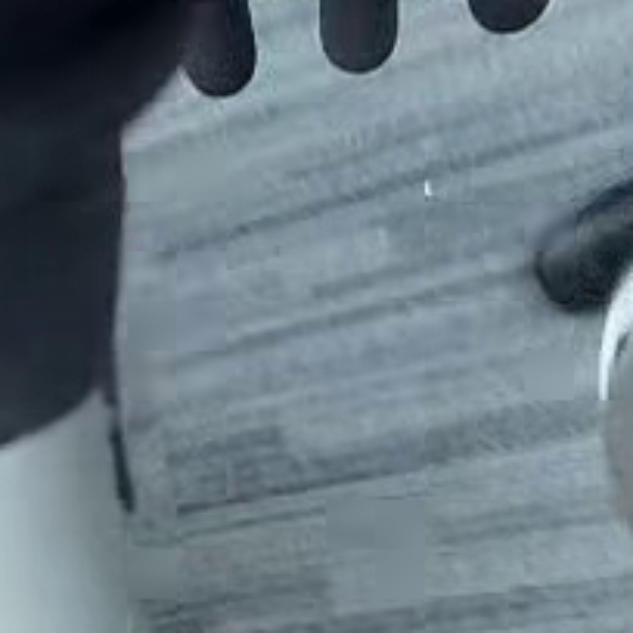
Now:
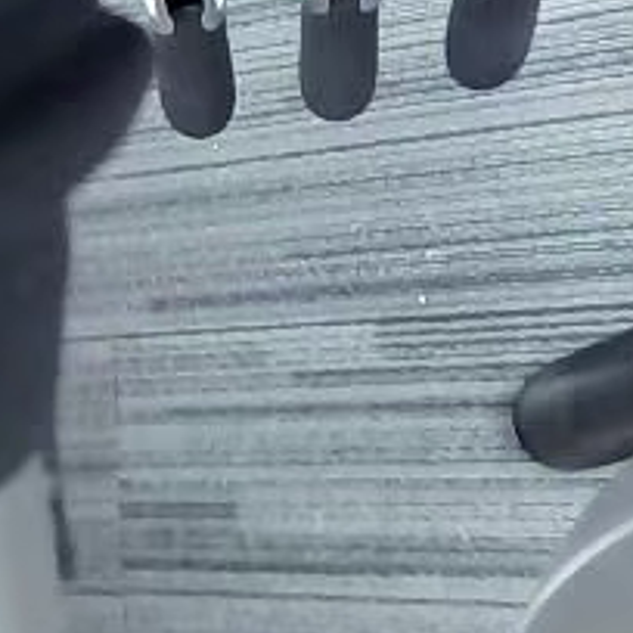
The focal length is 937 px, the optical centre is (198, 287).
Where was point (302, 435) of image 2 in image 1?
[337, 346]
